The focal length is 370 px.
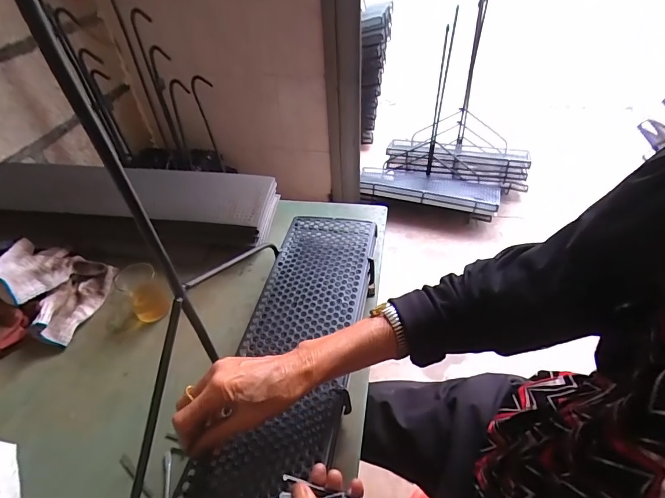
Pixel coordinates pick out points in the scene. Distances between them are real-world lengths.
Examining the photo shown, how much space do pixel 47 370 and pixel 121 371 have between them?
108mm

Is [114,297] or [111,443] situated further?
[114,297]

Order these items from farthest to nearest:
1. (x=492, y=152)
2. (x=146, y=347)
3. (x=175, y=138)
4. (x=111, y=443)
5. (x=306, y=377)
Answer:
(x=492, y=152)
(x=175, y=138)
(x=146, y=347)
(x=111, y=443)
(x=306, y=377)

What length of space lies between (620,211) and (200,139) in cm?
134.8

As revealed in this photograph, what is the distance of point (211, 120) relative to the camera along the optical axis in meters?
1.505

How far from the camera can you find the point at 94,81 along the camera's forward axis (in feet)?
3.753

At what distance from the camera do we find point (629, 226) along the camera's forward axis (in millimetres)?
229

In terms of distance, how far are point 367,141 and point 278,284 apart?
1944 millimetres

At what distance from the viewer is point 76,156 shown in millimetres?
1388

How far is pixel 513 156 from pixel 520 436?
142.4 cm

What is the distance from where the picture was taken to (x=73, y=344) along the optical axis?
0.584 m

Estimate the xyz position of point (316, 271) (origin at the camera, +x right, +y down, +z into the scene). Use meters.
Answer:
(-0.023, 0.034, 0.562)

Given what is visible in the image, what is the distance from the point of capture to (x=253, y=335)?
1.623 feet

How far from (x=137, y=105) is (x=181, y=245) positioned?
1245 millimetres

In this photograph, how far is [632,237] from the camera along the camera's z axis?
0.756 feet

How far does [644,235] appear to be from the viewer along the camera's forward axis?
8.87 inches

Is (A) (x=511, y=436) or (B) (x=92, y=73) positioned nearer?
(A) (x=511, y=436)

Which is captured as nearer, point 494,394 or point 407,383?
point 494,394

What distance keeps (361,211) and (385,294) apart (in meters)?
0.759

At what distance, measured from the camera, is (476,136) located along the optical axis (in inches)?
62.86

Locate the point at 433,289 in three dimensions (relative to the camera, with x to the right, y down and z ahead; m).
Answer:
(0.116, 0.047, 0.428)

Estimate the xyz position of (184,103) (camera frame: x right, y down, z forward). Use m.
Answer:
(-0.466, -0.458, 1.177)

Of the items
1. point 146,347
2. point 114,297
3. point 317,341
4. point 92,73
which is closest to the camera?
point 317,341
